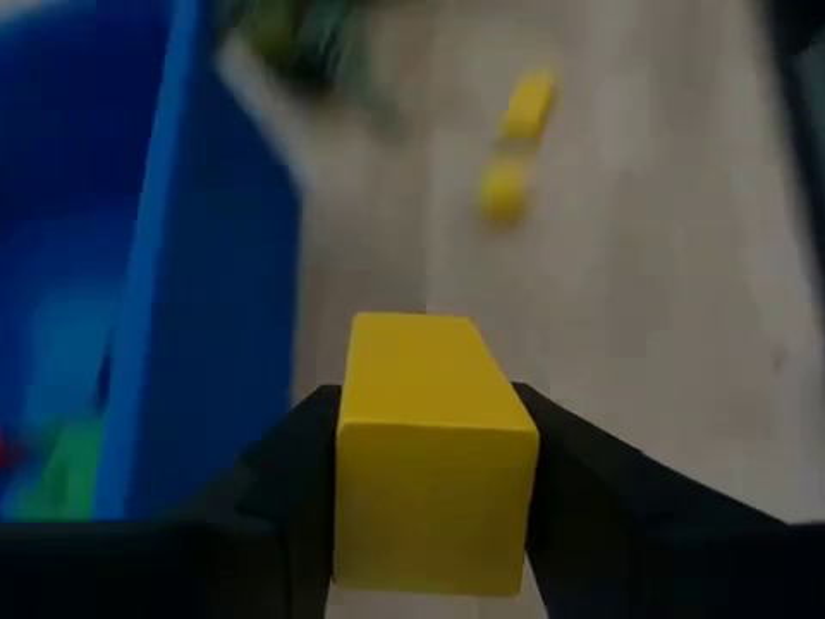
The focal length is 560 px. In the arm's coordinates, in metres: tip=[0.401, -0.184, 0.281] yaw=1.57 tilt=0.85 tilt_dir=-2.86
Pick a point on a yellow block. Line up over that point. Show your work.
Yellow block: at (435, 451)
Spot straight below the gripper: (426, 411)
Gap right in the picture ≈ 0.008 m
Gap up in the picture ≈ -0.014 m
Picture right, in the arm's axes = (cos(yaw), sin(yaw)) = (cos(1.57), sin(1.57)) = (0.001, 1.000)
Picture up, in the arm's axes = (-sin(yaw), cos(yaw)) = (-1.000, 0.001)
Move = gap right × picture right + gap up × picture up = 0.008 × (0.001, 1.000) + (-0.014) × (-1.000, 0.001) = (0.014, 0.008) m
New position = tip + move = (0.401, -0.184) + (0.014, 0.008) = (0.415, -0.176) m
Distance to move = √(0.014² + 0.008²) = 0.016 m
Already lined up (within 0.02 m)? 0.016 < 0.02, so yes
